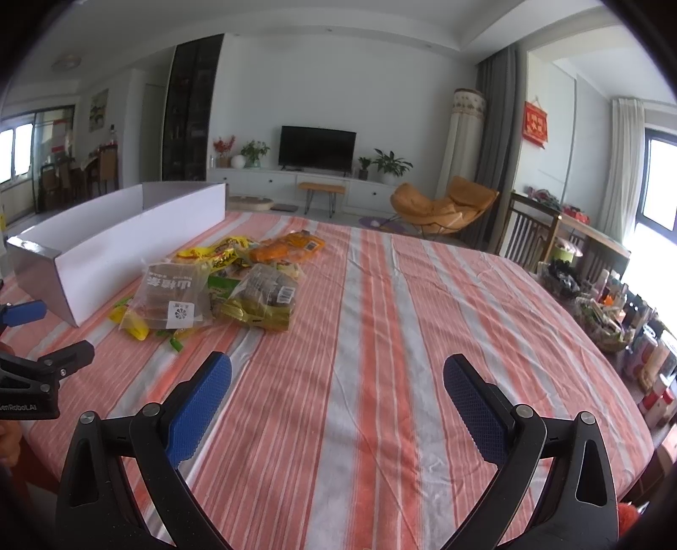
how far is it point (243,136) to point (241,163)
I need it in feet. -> About 1.1 feet apart.
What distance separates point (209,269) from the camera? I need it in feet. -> About 0.9 feet.
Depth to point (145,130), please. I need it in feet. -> Around 8.1 feet.
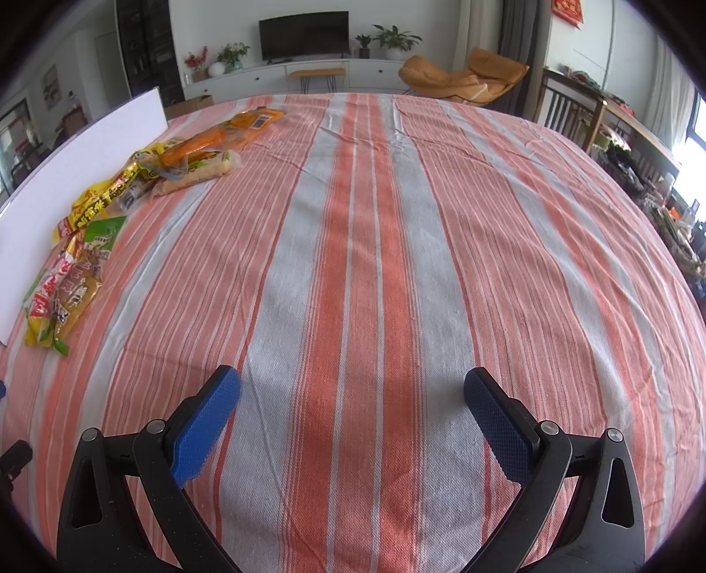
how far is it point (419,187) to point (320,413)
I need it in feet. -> About 0.6 feet apart.
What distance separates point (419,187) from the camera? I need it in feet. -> About 0.6 feet.
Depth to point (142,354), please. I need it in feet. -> Around 0.4 feet.
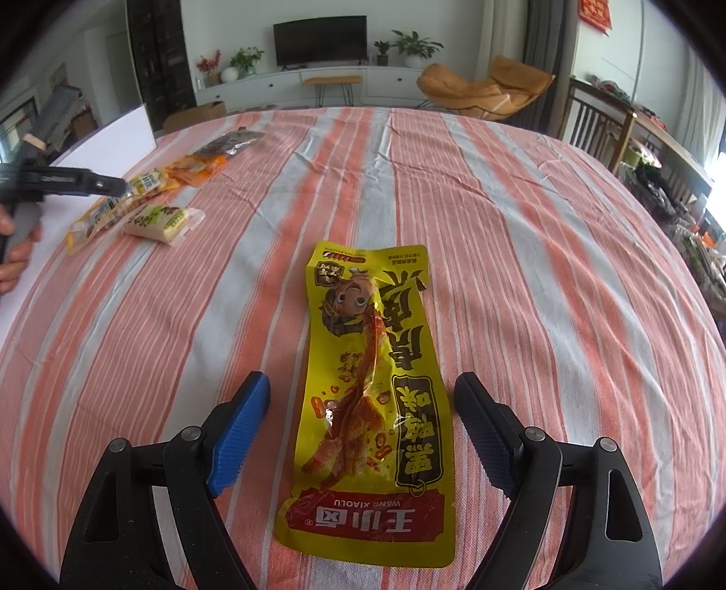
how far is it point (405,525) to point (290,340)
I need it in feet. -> About 0.3 feet apart.
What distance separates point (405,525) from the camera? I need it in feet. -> About 0.2 feet.
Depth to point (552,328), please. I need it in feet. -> Around 0.4 feet.
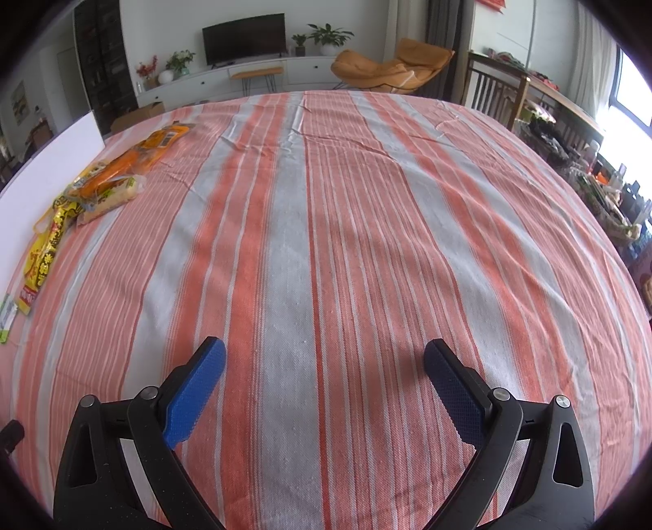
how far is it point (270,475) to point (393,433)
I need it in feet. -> About 0.2 feet apart.
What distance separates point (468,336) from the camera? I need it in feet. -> About 0.4 feet.
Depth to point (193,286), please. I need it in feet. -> Around 0.4 feet.
